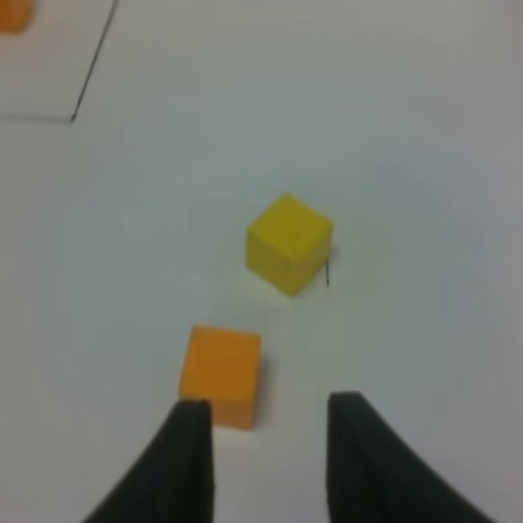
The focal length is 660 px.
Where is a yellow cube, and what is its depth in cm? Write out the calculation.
Location: (288, 243)
Opposite edges: (264, 278), (310, 209)
Size in pixels = √((310 − 264)² + (278 − 209)²) = 83 px
Real size ≈ 5.4 cm
Distance = focal length × real size ÷ size in pixels = 660 × 5.4 ÷ 83 = 42.9 cm
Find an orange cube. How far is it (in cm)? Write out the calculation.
Location: (219, 374)
Opposite edges: (213, 422), (227, 329)
Size in pixels = √((227 − 213)² + (422 − 329)²) = 94 px
Real size ≈ 5.3 cm
Distance = focal length × real size ÷ size in pixels = 660 × 5.3 ÷ 94 = 37.2 cm
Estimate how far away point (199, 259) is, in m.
0.45
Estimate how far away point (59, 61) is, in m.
0.57
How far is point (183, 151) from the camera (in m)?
0.51
